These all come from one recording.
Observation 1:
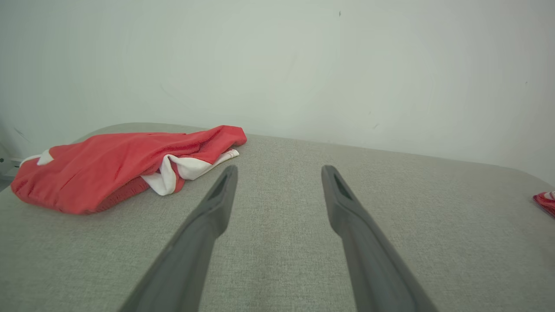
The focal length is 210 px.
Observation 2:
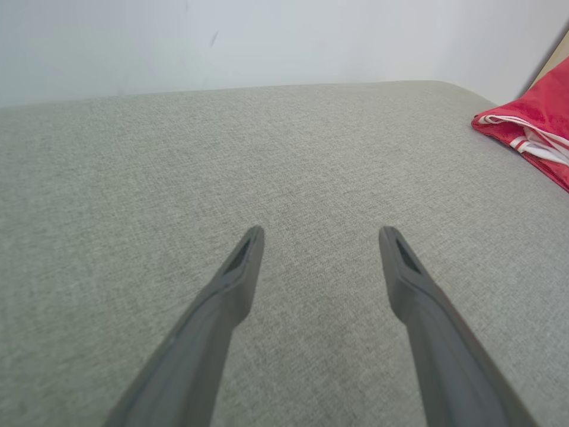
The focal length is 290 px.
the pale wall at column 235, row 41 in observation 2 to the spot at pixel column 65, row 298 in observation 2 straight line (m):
0.390
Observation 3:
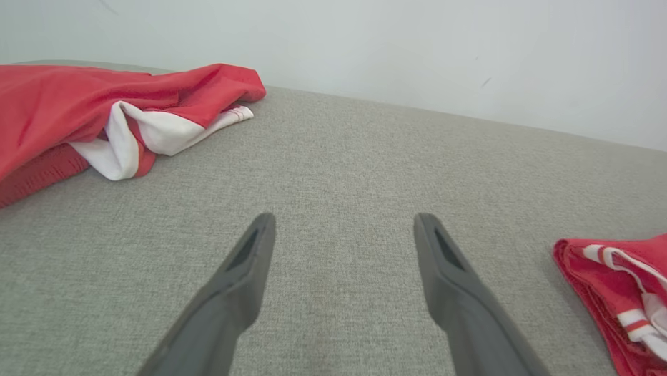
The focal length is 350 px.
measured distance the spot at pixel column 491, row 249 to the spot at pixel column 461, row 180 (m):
0.073
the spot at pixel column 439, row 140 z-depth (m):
0.340
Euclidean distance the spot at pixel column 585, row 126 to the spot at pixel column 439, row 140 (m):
0.466
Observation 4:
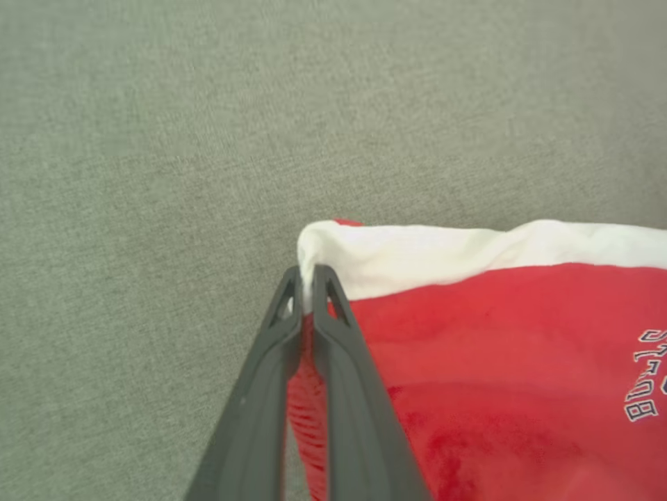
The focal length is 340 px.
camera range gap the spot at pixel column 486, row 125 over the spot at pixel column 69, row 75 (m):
0.056
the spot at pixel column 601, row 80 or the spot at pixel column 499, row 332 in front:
spot at pixel column 499, row 332
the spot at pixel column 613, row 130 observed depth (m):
0.229
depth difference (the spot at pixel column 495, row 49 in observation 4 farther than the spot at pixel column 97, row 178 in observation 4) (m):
0.074
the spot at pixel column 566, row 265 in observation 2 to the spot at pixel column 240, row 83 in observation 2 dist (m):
0.434
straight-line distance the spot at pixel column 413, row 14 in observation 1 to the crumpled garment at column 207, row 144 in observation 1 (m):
0.511
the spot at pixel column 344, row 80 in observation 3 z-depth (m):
0.539
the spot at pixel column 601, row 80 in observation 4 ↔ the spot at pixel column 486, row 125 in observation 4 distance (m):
0.110
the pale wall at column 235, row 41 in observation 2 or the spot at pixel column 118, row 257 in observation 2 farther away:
pale wall at column 235, row 41 in observation 2
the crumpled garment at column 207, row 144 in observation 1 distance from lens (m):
0.321
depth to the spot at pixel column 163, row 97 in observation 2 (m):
0.249
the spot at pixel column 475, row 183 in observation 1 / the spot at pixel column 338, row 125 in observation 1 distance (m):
0.308
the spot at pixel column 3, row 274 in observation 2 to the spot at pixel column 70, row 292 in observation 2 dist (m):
0.026
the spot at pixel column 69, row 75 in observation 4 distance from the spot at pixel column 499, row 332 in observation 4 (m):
0.232
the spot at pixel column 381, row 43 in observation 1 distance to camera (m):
0.475
